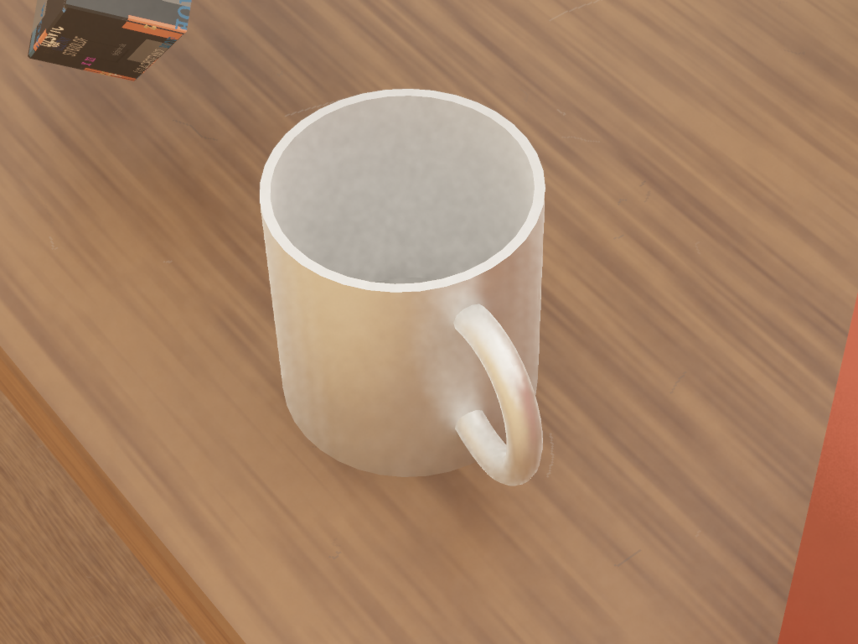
(1) How far off is the mug located at x=409, y=342 from point x=364, y=202, in centimetres?
Solution: 8.0cm.
(2) From point x=167, y=468, how far is point x=291, y=386, in centimetres?
Solution: 4.6cm.
(3) Can you tell how far the mug located at x=409, y=342 is from the camera, in centimetres?
Solution: 52.7cm.
(4) Depth estimate for point x=364, y=202, please. (in centimetres)
Solution: 59.2cm.
(5) What distance is point x=357, y=169 from the camera at, in centimetres?
Solution: 58.0cm.
(6) Along the viewing direction, how far away is point x=291, y=386, in centimetres?
Solution: 57.5cm.
(7) Let me know whether point x=487, y=533 is farther from the camera than 100cm. (Y/N)
Solution: N.
